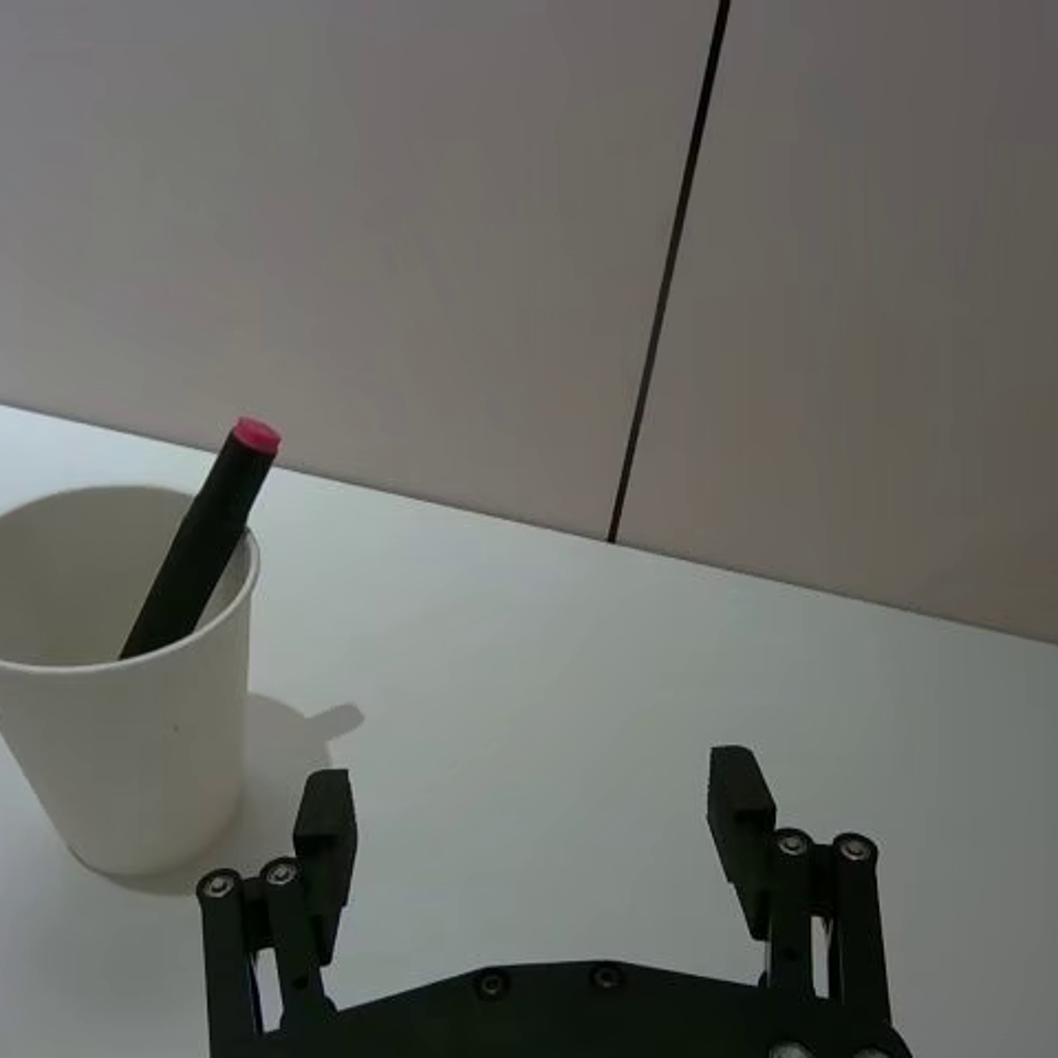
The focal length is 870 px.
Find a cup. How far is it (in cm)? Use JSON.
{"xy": [126, 748], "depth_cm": 26.5}
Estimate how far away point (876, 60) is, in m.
0.328
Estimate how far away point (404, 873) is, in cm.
32.4
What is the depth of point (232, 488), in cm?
26.9
